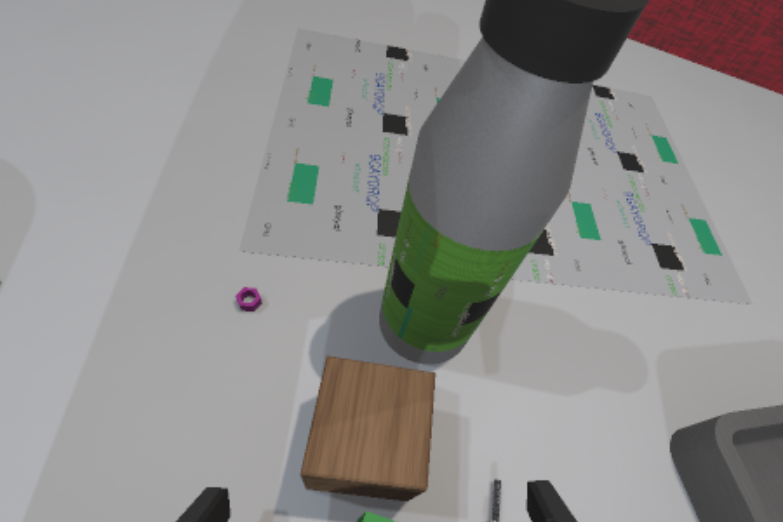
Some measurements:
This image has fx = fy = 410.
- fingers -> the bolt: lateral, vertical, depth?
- Right: 0.044 m; down: 0.021 m; forward: 0.029 m
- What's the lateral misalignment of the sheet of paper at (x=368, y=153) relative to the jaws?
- Left: 0.015 m
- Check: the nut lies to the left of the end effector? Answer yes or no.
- Yes
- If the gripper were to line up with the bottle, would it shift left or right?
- Right
